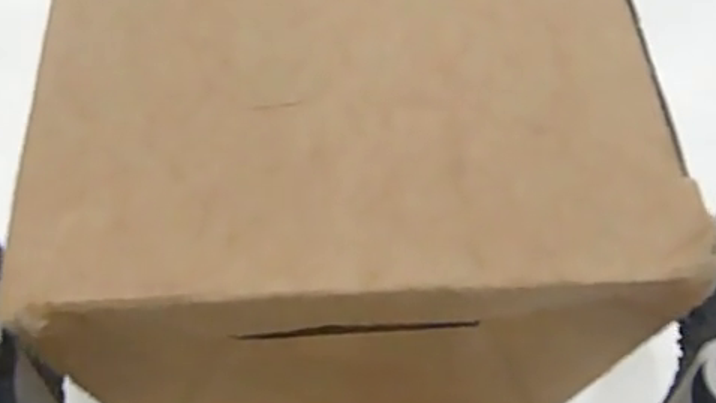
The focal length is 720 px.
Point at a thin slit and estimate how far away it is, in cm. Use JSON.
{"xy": [360, 330], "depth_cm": 8.5}
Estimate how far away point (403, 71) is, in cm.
9.4
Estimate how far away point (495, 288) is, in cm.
7.8
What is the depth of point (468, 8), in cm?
10.2
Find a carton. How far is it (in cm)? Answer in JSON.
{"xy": [345, 96], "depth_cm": 9.2}
